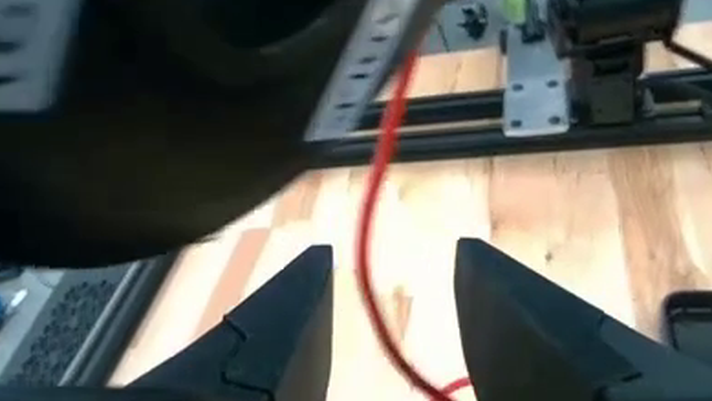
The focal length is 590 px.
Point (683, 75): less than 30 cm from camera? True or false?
false
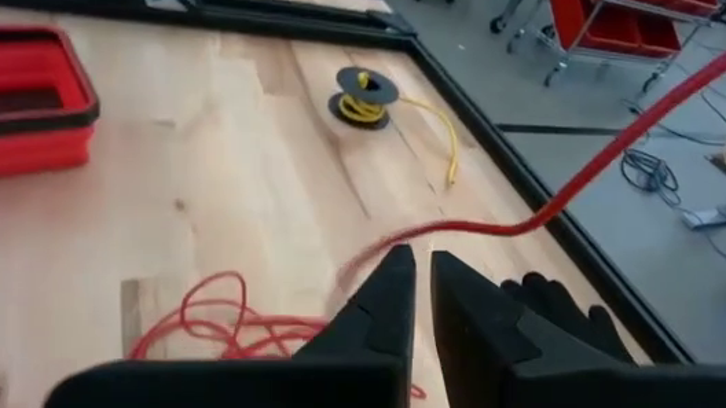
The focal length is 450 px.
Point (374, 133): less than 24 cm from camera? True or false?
false
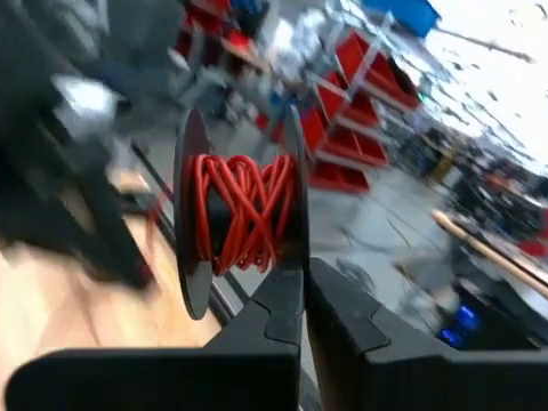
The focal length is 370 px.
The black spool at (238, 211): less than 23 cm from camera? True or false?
true
